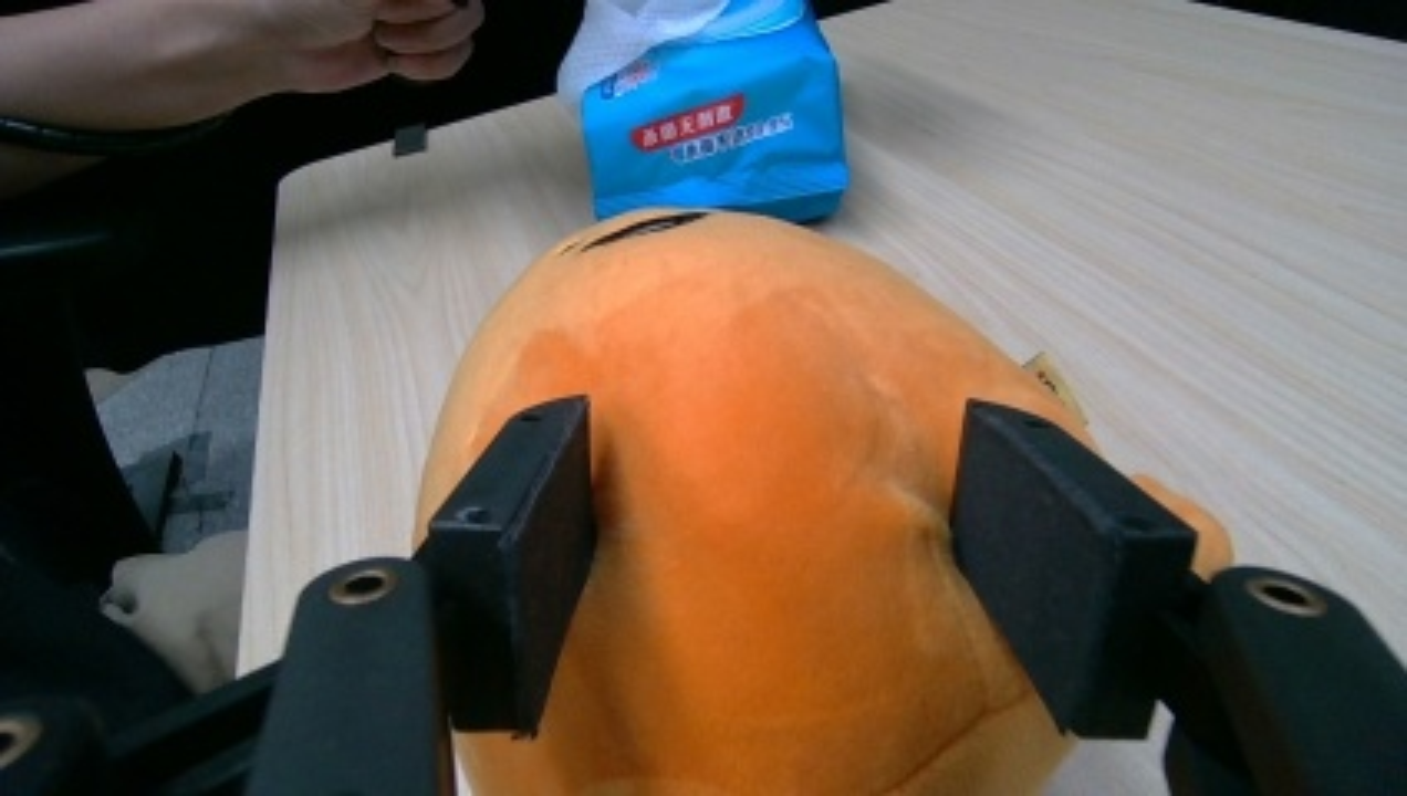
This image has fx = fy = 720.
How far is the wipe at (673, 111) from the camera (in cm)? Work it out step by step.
Real size ≈ 10.5 cm
Edges: (582, 111), (841, 111)
Apparent size = 841 - 582 = 259 px
Depth = focal length × real size / apparent size = 720 × 10.5 / 259 = 29.2 cm
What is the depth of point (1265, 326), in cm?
23.7
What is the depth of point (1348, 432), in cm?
20.2
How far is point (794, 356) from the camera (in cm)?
9.8
